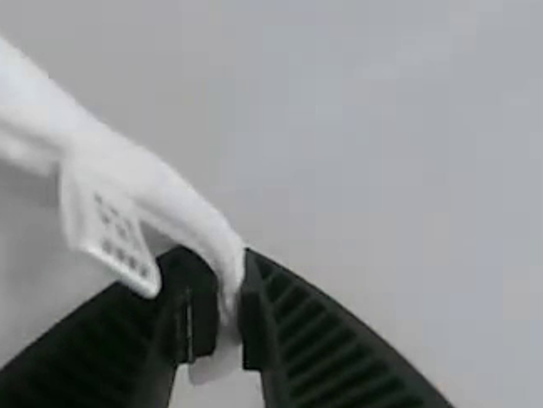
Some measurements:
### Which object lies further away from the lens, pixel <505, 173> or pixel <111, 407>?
pixel <505, 173>

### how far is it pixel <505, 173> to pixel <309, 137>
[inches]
around 3.8 inches

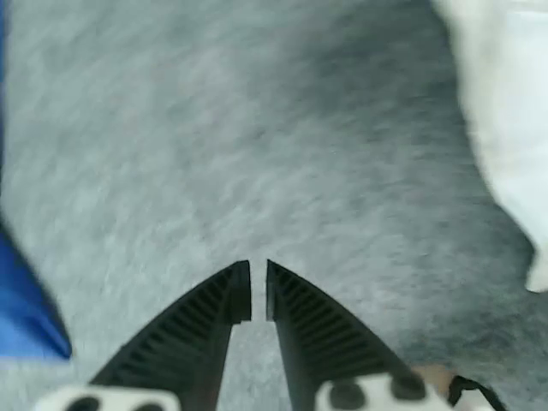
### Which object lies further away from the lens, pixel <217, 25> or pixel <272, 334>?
pixel <272, 334>

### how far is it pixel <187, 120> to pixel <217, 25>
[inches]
around 1.8 inches

